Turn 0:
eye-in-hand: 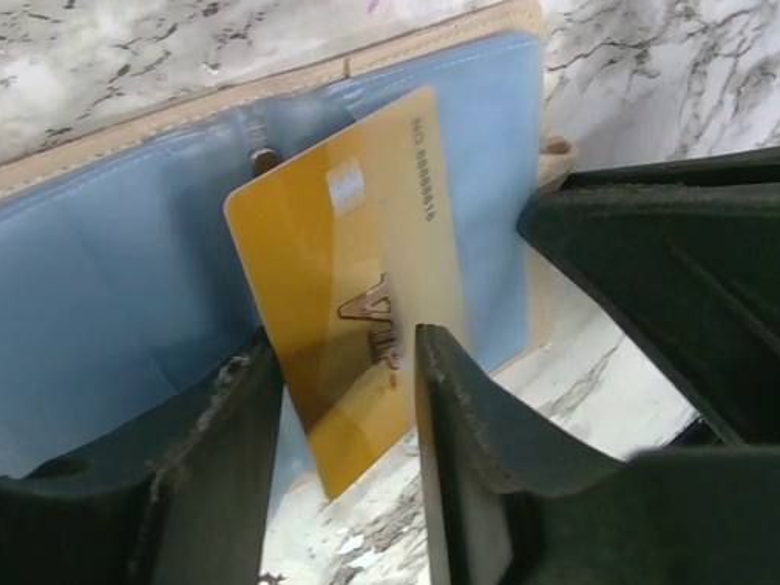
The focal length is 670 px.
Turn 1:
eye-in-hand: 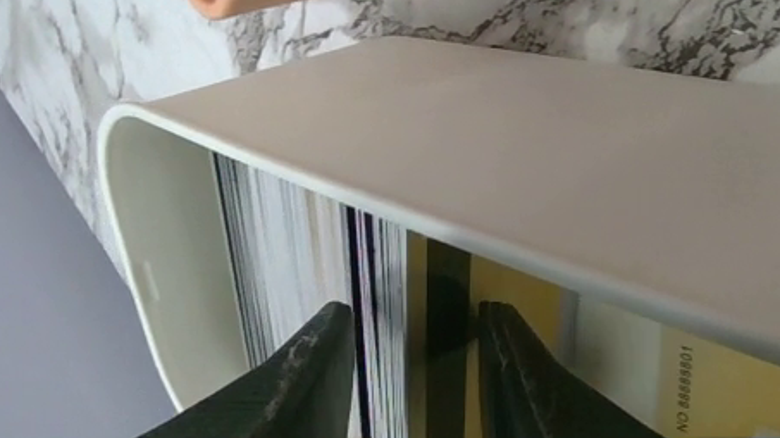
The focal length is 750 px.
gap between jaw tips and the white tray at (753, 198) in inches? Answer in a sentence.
Measured from the fingertips, the white tray at (753, 198) is 2.8in away.
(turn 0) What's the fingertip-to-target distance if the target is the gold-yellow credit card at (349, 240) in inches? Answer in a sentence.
The gap between the jaw tips and the gold-yellow credit card at (349, 240) is about 0.9in.
